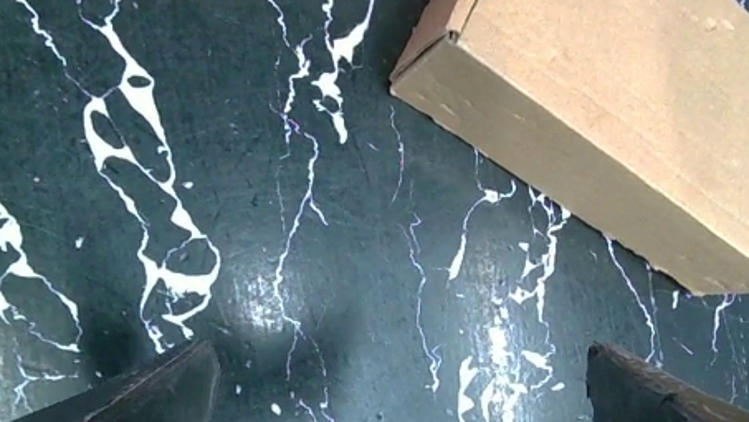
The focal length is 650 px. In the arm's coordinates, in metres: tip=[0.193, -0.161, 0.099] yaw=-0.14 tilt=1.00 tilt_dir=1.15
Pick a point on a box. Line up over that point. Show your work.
Box: pixel (574, 47)
Where the gripper would land: (298, 338)
Error right in the picture ≈ 0.082 m
Error up in the picture ≈ 0.102 m
Picture right, in the arm's axes = (cos(yaw), sin(yaw)) = (cos(-0.14), sin(-0.14)) = (0.990, -0.140)
Picture up, in the arm's axes = (-sin(yaw), cos(yaw)) = (0.140, 0.990)
Move = error right × picture right + error up × picture up = 0.082 × (0.990, -0.140) + 0.102 × (0.140, 0.990) = (0.095, 0.089) m
New position = tip + move = (0.193, -0.161) + (0.095, 0.089) = (0.288, -0.072) m
Distance to move = √(0.095² + 0.089²) = 0.130 m
Lined up before the move (within 0.02 m)? 0.130 ≥ 0.02, so no
